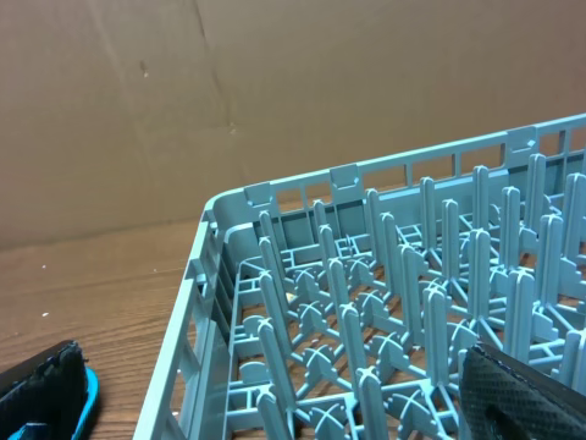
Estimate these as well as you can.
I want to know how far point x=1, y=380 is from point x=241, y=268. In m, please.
~0.379m
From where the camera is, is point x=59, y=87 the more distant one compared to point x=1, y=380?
yes
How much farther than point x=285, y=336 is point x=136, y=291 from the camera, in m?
~0.173m
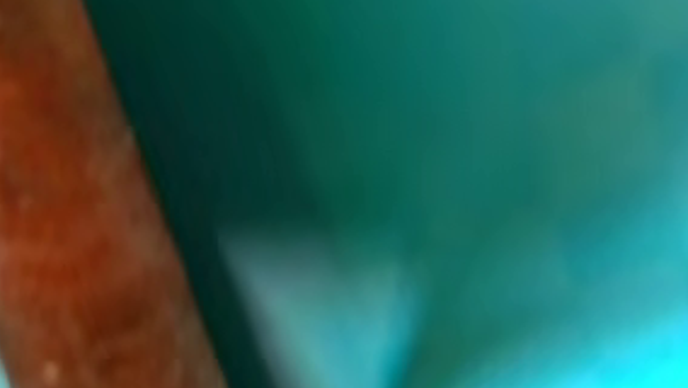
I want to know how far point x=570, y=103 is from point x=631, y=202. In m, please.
~0.015m
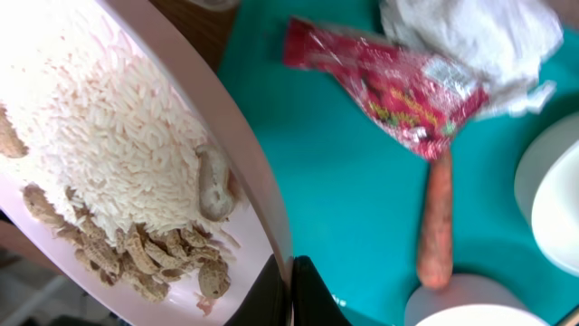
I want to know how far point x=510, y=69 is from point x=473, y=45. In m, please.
~0.030m
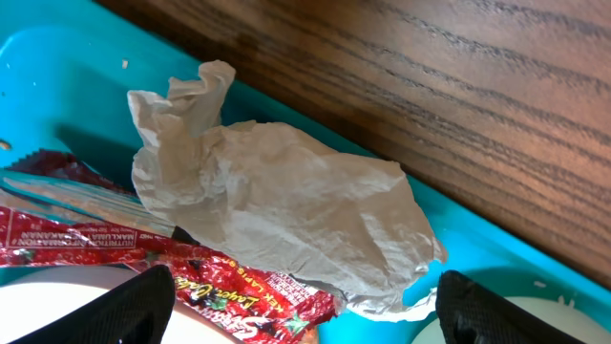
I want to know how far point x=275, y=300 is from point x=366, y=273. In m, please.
~0.062m
